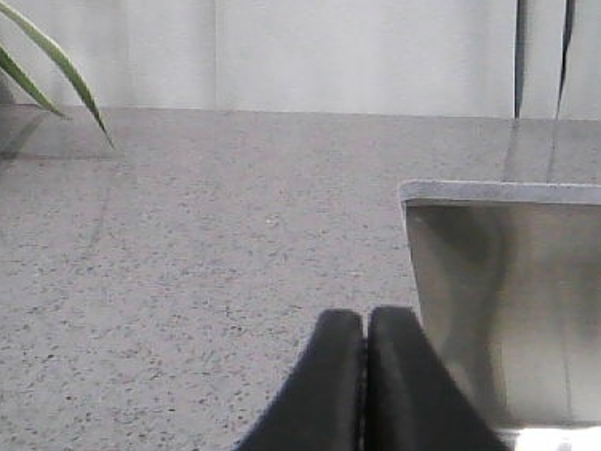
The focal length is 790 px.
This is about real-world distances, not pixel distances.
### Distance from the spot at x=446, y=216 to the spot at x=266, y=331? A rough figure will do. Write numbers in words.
Two hundred twenty-two millimetres

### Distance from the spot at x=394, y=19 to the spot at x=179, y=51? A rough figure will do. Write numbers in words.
One hundred ninety-three millimetres

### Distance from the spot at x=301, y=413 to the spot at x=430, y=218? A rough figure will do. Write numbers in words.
Four hundred seventy-four millimetres

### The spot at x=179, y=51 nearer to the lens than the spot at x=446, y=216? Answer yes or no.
No

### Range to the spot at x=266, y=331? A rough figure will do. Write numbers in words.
Three hundred seventy-two millimetres

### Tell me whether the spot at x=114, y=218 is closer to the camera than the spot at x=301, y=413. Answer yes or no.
No

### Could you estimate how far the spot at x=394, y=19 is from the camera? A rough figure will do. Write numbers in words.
Six hundred eighty-four millimetres

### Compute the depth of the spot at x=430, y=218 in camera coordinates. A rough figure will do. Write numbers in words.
Five hundred fifty-three millimetres

